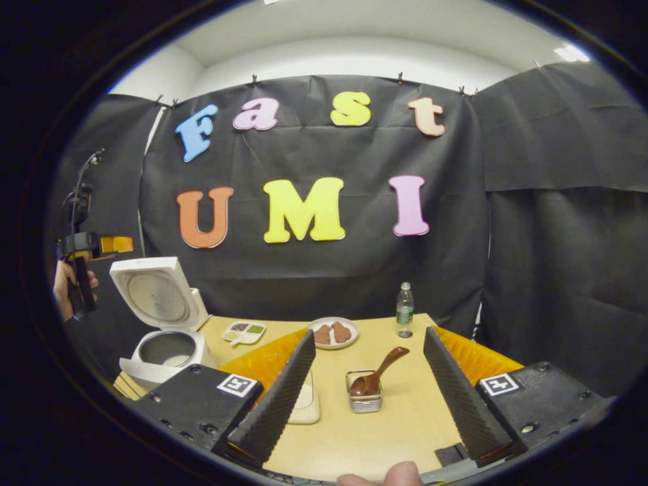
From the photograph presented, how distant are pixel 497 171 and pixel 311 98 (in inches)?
40.55

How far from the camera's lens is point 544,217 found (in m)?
0.500

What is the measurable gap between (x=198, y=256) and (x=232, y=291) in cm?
24.8

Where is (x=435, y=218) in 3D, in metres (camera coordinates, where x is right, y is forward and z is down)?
(0.505, 0.897, -0.132)

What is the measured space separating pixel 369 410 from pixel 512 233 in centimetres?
94.4

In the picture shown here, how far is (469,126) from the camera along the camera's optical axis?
2.779ft

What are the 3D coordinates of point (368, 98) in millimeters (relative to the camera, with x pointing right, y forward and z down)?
(183, 902, -879)

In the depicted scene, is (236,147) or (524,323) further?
(236,147)

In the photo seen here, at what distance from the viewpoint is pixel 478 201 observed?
857 millimetres

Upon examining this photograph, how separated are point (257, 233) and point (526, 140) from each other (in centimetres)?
130.4

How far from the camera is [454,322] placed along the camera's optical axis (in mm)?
929

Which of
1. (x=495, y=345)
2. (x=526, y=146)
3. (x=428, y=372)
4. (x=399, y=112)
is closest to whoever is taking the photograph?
(x=428, y=372)

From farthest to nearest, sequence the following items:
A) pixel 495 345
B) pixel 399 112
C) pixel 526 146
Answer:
pixel 399 112 > pixel 495 345 > pixel 526 146

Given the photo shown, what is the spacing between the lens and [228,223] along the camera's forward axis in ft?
2.996

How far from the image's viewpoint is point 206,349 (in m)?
0.433

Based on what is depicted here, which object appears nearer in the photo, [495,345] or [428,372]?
[428,372]

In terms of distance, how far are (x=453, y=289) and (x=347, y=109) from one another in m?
1.171

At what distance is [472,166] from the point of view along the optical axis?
0.858 meters

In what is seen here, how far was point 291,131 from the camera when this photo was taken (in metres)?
0.907

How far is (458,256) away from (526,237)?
35.5cm

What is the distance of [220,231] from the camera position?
3.009 feet

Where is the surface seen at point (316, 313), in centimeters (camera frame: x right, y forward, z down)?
(-4.1, 92.8, 35.3)

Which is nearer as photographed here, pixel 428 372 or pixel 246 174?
pixel 428 372
